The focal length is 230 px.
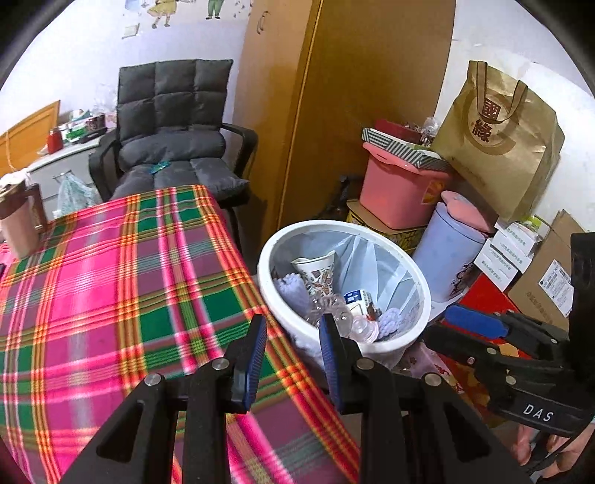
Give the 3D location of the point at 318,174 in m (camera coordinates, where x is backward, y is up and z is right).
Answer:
(-0.629, 0.250, 0.068)

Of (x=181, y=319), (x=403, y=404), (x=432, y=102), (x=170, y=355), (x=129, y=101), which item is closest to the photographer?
(x=403, y=404)

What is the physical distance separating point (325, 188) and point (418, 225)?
317 mm

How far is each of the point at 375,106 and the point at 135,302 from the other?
0.718 metres

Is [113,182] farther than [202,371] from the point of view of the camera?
Yes

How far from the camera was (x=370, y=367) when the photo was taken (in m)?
0.074

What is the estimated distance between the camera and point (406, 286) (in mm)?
333

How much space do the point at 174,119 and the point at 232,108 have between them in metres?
0.526

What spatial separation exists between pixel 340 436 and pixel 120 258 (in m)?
0.329

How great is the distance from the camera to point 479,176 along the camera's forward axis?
1.218 feet

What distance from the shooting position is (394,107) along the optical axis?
1.775 feet

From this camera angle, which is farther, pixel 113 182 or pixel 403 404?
pixel 113 182

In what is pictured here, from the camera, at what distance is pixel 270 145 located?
2.007 ft

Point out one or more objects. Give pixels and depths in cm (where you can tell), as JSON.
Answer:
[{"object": "chair", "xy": [171, 123], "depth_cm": 63.3}, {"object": "tub", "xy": [398, 190], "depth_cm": 54.6}, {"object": "clear plastic bottle", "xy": [336, 317]}, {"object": "patterned white paper cup", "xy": [316, 269], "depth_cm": 35.5}, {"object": "tabletop", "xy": [111, 282], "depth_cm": 21.5}, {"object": "white round trash bin", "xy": [386, 344], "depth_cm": 21.4}]

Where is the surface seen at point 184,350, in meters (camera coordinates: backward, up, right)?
(-0.183, -0.083, -0.102)

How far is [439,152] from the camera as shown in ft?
1.538

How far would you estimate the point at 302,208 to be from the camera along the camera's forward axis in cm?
69.3

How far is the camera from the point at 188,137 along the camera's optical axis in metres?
0.674
